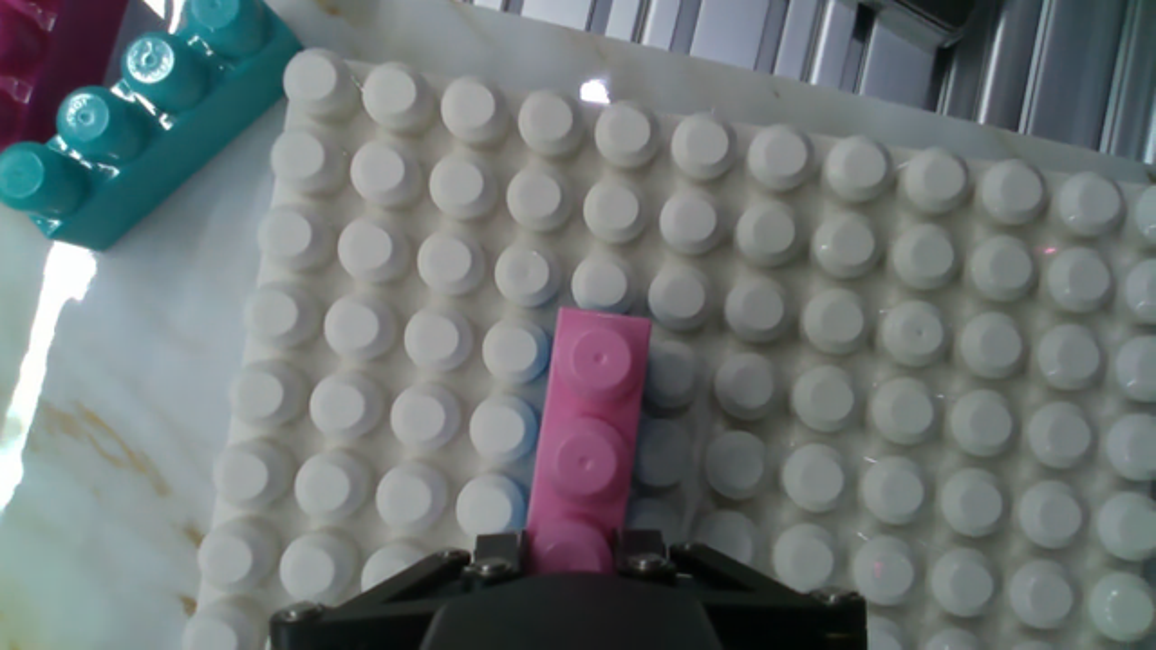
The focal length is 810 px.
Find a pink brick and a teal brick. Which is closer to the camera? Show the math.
Pink brick: pixel (587, 434), depth ≈ 25.4 cm
Teal brick: pixel (141, 132), depth ≈ 32.3 cm
Depths: 25.4 < 32.3
Closer: pink brick
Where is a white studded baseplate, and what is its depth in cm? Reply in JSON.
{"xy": [896, 295], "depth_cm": 33.5}
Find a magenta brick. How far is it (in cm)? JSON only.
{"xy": [58, 33], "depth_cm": 33.4}
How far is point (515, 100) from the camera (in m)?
0.338
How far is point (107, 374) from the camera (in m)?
0.357
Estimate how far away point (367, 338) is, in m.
0.323
